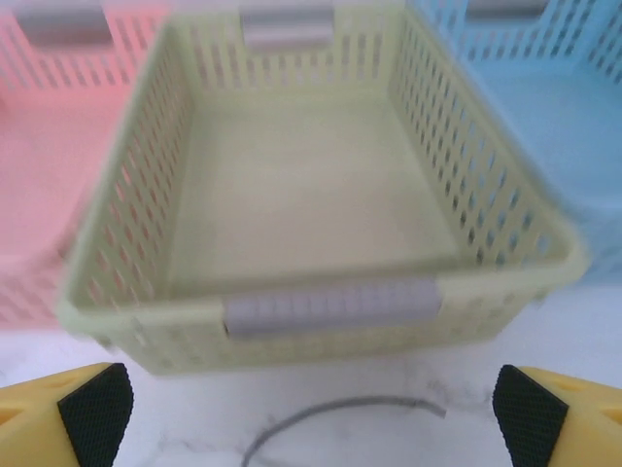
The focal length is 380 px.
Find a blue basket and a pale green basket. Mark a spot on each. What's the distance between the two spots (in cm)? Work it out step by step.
Blue basket: at (545, 65), depth: about 40.2 cm
Pale green basket: at (323, 199), depth: about 29.0 cm
Offset in the image plane: about 28.4 cm
Depth offset = 40.2 - 29.0 = 11.2 cm
Total distance = sqrt(offset in the image plane^2 + depth offset^2) = sqrt(28.4^2 + 11.2^2) = 30.5 cm
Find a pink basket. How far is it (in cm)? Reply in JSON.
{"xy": [63, 92], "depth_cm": 38.1}
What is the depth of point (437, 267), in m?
0.249
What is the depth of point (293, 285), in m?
0.244
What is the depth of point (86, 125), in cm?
36.0
